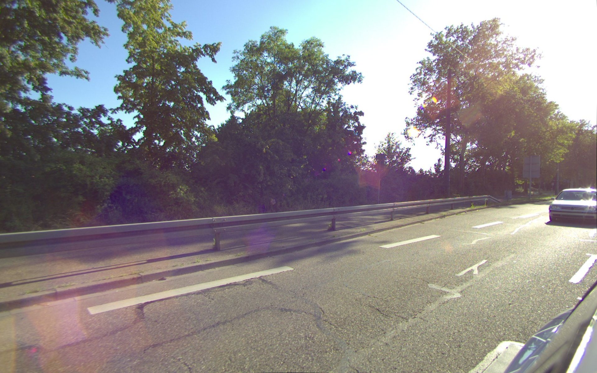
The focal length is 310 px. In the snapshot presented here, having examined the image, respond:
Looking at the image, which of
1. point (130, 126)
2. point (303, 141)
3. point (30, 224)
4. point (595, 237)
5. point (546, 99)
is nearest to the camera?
point (30, 224)

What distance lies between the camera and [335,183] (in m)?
15.5

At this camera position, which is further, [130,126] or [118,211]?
[130,126]

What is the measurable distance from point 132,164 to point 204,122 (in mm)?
8212

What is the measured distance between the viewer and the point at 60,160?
7.76m

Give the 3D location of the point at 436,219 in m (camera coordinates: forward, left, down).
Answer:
(12.92, -5.93, 1.48)

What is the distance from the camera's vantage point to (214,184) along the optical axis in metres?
12.6

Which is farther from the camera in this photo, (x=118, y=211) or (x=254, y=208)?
(x=254, y=208)

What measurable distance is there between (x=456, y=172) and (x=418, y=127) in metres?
6.51

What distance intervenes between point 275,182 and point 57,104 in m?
7.59

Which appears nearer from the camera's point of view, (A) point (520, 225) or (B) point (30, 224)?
(B) point (30, 224)

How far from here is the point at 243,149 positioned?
12.8 metres

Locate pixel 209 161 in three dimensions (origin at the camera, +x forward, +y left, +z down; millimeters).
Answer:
(12956, 3559, -858)

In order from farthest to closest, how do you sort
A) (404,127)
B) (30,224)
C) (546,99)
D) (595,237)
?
1. (546,99)
2. (404,127)
3. (595,237)
4. (30,224)

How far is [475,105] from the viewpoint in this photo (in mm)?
27728

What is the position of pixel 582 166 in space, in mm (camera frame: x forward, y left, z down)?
(71086, -66260, -3680)

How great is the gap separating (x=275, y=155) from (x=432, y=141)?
24732 millimetres

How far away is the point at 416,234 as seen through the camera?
29.8 feet

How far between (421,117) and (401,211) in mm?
21405

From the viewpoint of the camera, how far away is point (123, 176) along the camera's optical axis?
9147mm

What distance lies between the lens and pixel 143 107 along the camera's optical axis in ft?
48.4

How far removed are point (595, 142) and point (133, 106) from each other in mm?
94217

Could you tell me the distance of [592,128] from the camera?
7140 centimetres
